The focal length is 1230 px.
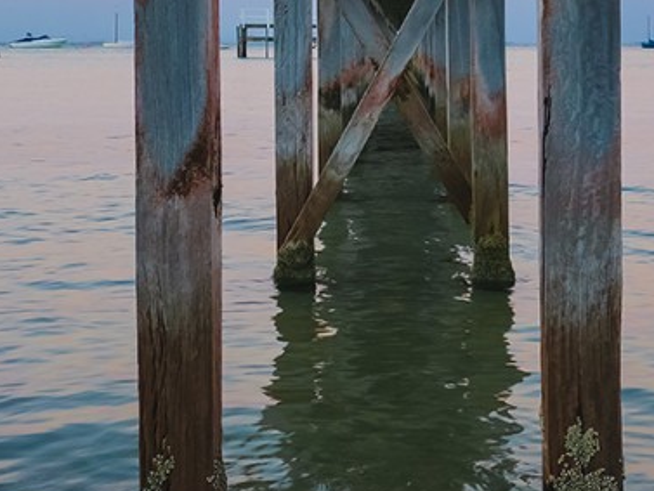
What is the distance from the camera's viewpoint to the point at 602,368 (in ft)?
14.8

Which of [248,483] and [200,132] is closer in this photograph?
[200,132]

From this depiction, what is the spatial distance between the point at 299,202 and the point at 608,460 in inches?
245

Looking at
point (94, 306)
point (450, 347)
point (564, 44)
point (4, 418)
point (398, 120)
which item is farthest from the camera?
point (398, 120)

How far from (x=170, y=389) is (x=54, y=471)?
159 cm

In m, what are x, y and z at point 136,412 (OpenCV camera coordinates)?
(-1.04, 0.90, 6.88)

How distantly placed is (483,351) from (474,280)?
2.13 meters

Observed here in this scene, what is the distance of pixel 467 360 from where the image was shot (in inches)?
311

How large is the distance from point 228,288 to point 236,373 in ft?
9.48

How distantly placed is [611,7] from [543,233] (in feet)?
2.80

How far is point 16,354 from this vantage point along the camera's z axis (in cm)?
831

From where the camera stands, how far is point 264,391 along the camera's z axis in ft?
23.8

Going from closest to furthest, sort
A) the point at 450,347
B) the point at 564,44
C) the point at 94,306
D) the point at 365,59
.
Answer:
the point at 564,44 < the point at 450,347 < the point at 94,306 < the point at 365,59

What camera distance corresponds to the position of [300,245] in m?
10.2

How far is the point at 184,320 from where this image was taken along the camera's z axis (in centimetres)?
450

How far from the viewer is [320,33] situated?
13.5m

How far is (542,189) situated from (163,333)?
1.48m

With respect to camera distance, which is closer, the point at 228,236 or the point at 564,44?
the point at 564,44

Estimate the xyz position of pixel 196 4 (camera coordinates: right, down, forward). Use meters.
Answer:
(-0.47, -0.87, 4.36)

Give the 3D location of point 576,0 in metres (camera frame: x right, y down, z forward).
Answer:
(0.90, -0.88, 4.31)

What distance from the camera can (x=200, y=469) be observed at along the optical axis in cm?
465

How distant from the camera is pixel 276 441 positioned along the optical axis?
6275 mm

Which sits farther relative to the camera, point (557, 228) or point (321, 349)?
point (321, 349)
